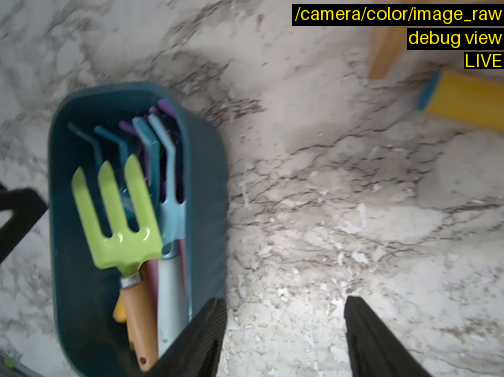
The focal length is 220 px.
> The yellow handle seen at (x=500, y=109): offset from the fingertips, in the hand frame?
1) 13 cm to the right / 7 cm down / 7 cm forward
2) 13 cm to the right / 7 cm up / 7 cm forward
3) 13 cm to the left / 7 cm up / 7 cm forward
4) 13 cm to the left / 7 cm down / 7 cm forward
2) 13 cm to the right / 7 cm up / 7 cm forward
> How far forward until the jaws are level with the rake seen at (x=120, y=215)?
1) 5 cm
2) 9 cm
2) 9 cm
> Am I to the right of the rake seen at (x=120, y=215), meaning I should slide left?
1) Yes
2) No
1) Yes
